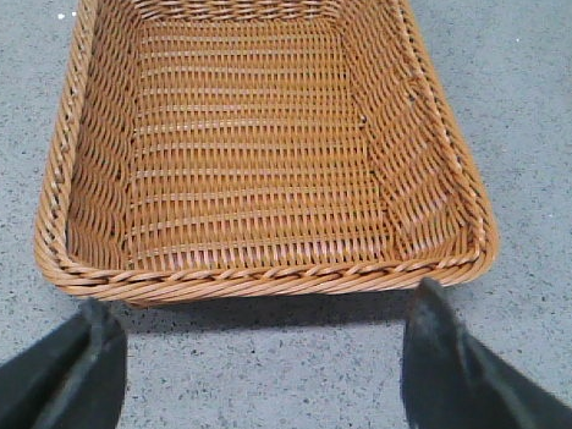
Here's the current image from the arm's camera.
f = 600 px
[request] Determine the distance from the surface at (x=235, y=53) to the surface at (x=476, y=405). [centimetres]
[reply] ~44.5 cm.
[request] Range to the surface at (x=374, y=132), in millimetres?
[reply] ~435 mm.
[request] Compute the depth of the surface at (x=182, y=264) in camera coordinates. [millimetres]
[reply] ~359 mm.
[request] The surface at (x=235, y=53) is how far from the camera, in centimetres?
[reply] ~49.6 cm.
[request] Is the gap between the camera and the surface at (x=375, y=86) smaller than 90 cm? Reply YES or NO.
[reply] YES.
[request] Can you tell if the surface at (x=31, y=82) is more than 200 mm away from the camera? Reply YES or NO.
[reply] YES.
